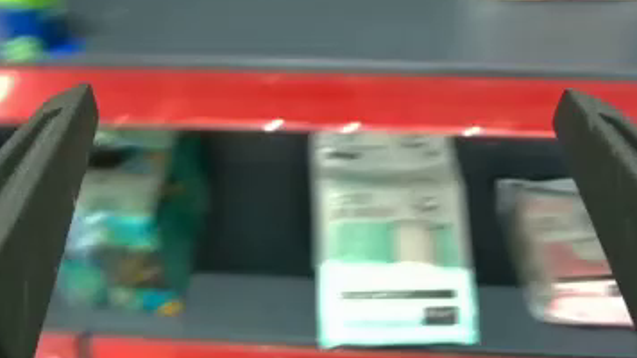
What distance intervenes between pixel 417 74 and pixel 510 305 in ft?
1.457

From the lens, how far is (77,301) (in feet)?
2.568

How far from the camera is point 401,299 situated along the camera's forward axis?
27.50 inches

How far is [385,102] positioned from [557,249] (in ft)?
1.494

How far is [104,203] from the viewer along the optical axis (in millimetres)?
618

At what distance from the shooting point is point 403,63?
1.339 feet

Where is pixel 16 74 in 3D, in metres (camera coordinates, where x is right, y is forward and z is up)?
(-0.230, 0.428, 0.079)

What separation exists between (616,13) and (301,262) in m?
0.502

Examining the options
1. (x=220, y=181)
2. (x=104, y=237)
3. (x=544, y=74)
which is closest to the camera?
(x=544, y=74)

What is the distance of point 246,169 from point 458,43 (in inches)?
20.55

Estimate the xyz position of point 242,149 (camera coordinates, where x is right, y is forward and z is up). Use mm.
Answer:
(-120, 907, 45)

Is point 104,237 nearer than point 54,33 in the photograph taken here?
No

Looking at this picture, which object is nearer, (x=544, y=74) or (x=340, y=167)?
(x=544, y=74)

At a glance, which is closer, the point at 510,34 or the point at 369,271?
the point at 510,34

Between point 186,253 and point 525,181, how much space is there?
473 mm

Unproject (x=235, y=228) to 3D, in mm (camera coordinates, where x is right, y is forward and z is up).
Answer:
(-121, 842, -70)

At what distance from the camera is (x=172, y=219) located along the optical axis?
0.688m

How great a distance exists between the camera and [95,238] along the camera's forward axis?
2.161 ft

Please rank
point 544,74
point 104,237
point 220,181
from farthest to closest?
1. point 220,181
2. point 104,237
3. point 544,74

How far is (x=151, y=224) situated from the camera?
621mm

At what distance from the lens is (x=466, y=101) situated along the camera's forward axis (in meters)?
0.409

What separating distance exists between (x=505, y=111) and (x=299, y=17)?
170 mm

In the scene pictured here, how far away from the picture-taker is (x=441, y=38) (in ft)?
1.414
